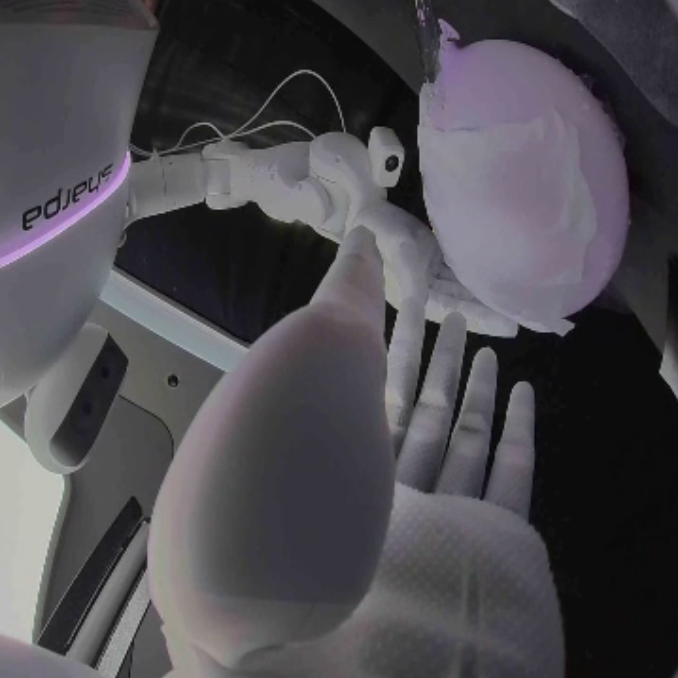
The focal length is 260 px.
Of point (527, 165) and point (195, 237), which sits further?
point (195, 237)

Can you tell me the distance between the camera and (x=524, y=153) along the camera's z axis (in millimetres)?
101

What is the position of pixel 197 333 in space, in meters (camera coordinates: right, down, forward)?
(-0.892, -0.033, 1.468)

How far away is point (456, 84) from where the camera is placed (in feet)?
0.391

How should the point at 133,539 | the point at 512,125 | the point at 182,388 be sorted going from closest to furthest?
the point at 512,125 → the point at 133,539 → the point at 182,388

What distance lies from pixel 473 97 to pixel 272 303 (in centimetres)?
152.1

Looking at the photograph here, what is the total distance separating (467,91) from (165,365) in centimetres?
162.3

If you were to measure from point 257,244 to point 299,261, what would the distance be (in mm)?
250

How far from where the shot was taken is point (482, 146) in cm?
11.7

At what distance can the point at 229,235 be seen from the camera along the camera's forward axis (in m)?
1.328

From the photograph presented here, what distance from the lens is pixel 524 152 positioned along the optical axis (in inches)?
3.96

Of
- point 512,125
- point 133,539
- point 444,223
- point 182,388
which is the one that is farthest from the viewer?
point 182,388

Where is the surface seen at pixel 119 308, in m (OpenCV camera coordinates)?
(-1.335, -0.159, 1.219)

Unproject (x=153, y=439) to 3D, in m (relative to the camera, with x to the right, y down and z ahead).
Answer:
(-1.004, 0.430, 1.130)

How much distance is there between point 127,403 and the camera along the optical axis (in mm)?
1104

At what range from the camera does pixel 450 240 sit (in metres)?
0.174

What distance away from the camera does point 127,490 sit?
975 mm

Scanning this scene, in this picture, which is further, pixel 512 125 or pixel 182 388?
pixel 182 388

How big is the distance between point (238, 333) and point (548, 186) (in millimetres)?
1722

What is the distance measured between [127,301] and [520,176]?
182.5 cm

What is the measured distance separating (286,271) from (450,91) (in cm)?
139.6

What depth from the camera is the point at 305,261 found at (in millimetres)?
1433

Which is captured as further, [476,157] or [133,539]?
[133,539]
